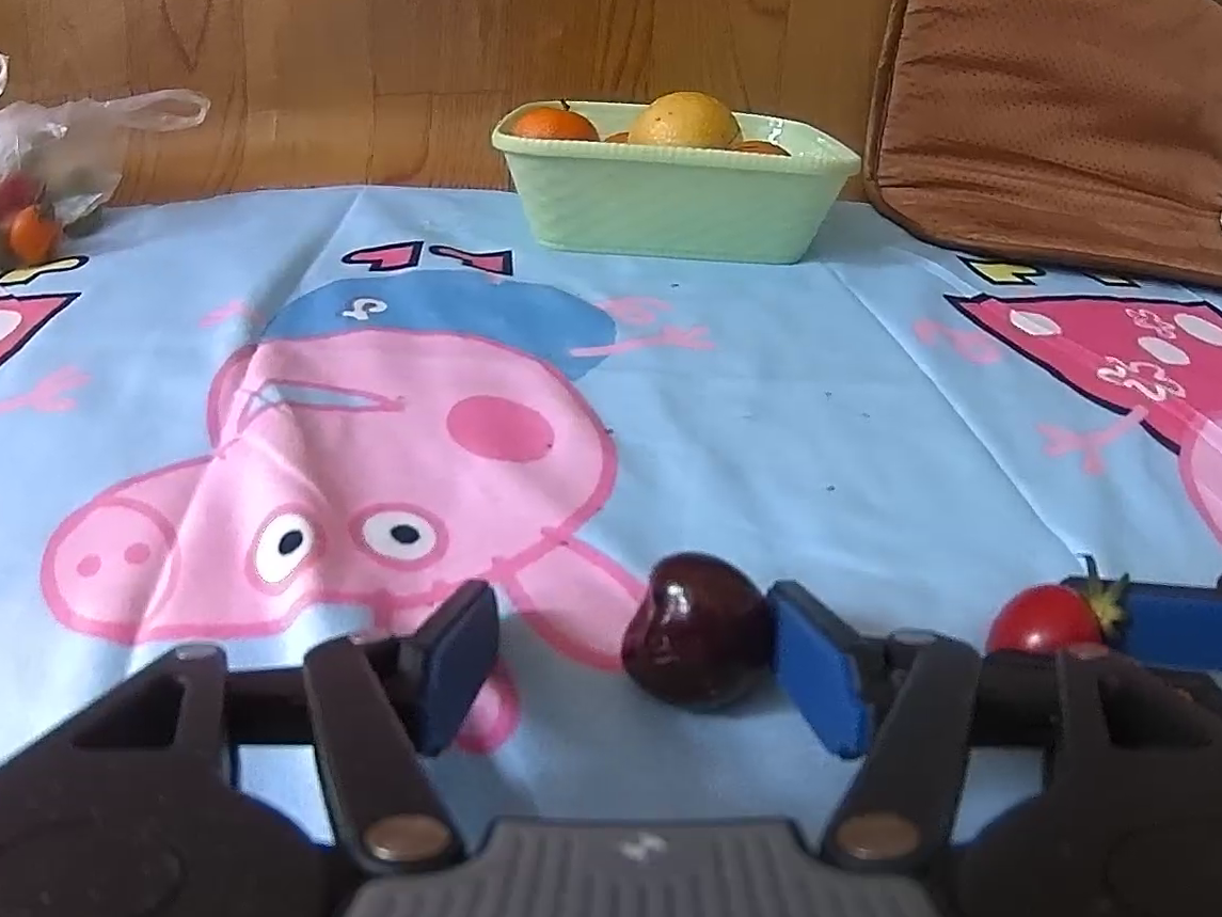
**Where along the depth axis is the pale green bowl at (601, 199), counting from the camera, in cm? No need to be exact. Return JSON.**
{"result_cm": 34}

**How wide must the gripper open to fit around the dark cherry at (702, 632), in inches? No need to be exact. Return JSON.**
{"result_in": 1}

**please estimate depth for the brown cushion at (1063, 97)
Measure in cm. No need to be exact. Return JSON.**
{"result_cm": 49}

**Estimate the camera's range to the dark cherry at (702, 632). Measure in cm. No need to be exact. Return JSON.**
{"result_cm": 14}

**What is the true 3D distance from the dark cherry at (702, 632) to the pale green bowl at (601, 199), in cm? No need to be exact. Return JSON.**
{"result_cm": 24}

